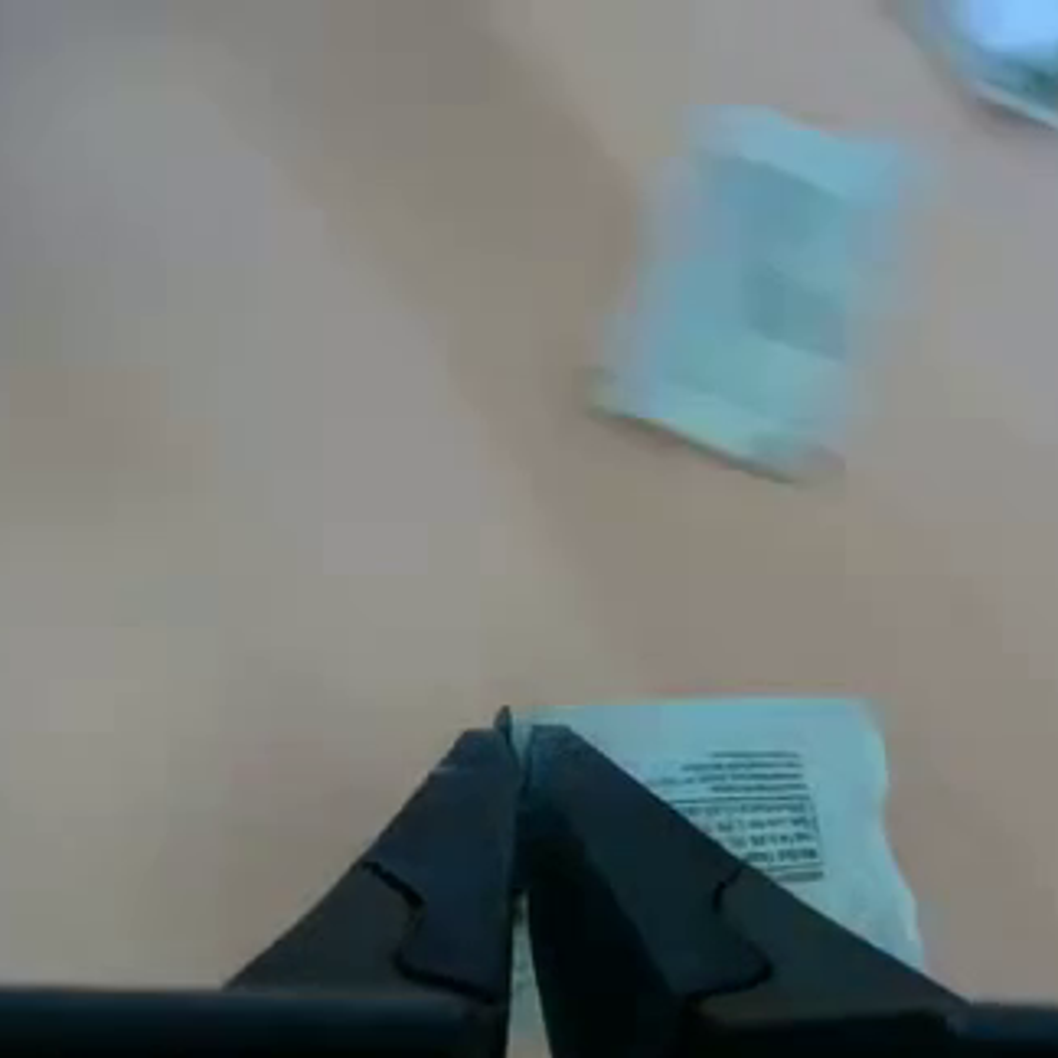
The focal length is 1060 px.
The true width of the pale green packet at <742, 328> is 3 centimeters.
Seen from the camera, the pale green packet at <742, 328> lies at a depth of 14 centimeters.
